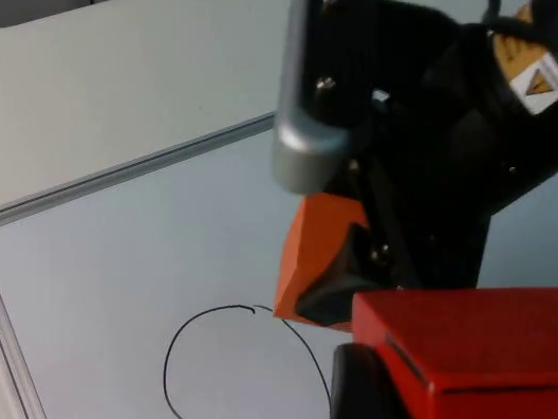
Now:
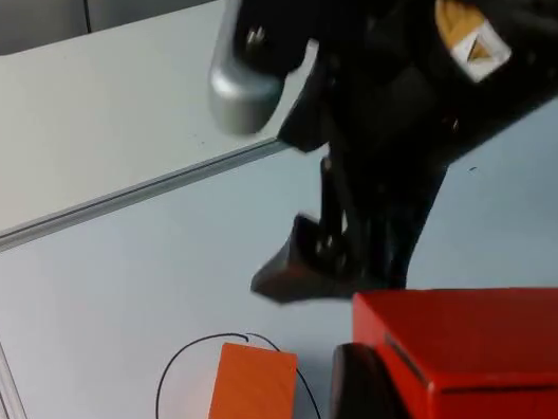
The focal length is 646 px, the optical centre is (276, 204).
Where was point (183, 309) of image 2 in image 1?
[190, 282]
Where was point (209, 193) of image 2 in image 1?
[215, 166]
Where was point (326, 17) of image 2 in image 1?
moved
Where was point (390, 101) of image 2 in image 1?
moved
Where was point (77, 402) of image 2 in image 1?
[86, 374]
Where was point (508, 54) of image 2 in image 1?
moved
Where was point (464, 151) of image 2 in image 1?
moved
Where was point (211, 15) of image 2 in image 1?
out of view
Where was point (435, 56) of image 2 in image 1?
moved
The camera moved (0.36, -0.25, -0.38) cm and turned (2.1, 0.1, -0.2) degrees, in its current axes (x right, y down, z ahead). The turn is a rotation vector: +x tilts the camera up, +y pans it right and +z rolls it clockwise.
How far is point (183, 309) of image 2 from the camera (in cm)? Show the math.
Same point in image 1: (190, 282)
Lens distortion: small
Without the rotation = (190, 282) rotated by (-2.1, -0.1, 0.2) degrees = (188, 306)
Shift in x = 188 − 183 = 5 px, too small to triangulate
Depth by eye ≈ 47.9 cm
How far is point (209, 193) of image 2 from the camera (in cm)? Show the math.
Same point in image 1: (215, 166)
Lens distortion: small
Without the rotation = (215, 166) rotated by (-2.1, -0.1, 0.2) degrees = (214, 189)
Shift in x = 214 − 209 = 5 px, too small to triangulate
Depth by eye ≈ 54.6 cm
